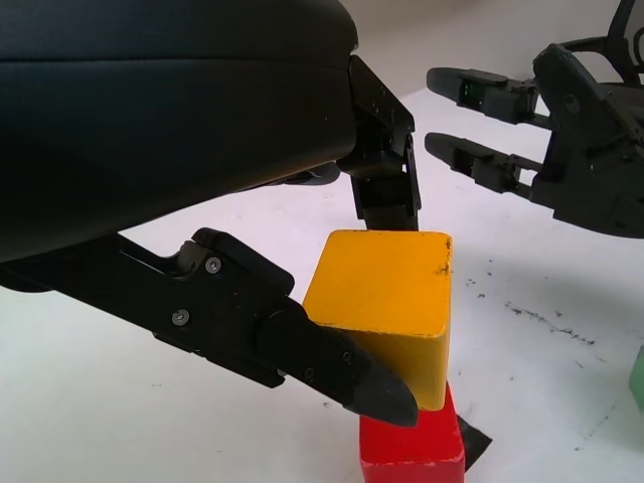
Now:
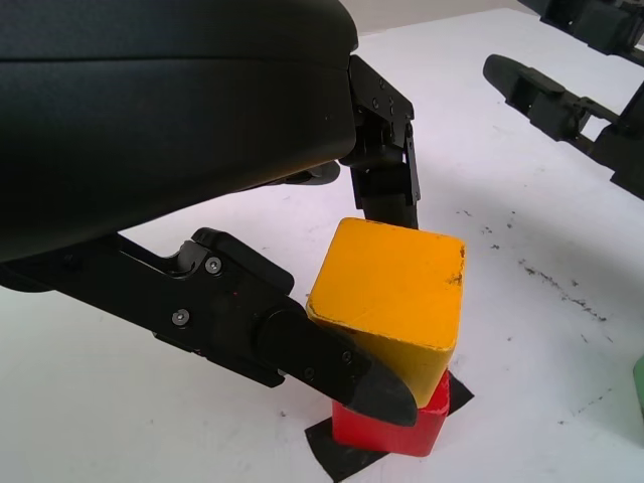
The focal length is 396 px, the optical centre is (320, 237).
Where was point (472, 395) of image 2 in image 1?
[490, 440]
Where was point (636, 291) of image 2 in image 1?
[614, 310]
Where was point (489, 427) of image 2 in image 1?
[512, 466]
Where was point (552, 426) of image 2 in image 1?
[569, 453]
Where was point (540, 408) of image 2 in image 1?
[554, 438]
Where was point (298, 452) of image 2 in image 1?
out of view
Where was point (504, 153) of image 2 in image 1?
[470, 209]
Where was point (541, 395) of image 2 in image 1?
[553, 426]
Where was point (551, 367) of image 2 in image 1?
[555, 397]
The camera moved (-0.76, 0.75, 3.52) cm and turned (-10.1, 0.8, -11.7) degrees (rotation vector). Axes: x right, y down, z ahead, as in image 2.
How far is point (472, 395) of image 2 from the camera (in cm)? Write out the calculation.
Match in image 1: (490, 440)
Lens distortion: small
Corrected for the turn = (490, 440) rotated by (10.1, -0.8, 11.7) degrees = (437, 384)
Disparity in x = 437 - 472 = -35 px
Pixels from centre = 437 - 320 = 117 px
Depth = (focal length * move right - pixels from centre * move ahead) / disparity = (396 * (-0.76) - 117 * 3.52) / (-35) = (-300.96 - 411.84) / (-35) = -712.8 / (-35) = 20.4 cm
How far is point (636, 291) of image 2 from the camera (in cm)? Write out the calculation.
Match in image 1: (614, 310)
Lens distortion: small
Corrected for the turn = (614, 310) rotated by (10.1, -0.8, 11.7) degrees = (584, 294)
Disparity in x = 584 - 636 = -52 px
Pixels from centre = 584 - 320 = 264 px
Depth = (focal length * move right - pixels from centre * move ahead) / disparity = (396 * (-0.76) - 264 * 3.52) / (-52) = (-300.96 - 929.28) / (-52) = -1230.24 / (-52) = 23.7 cm
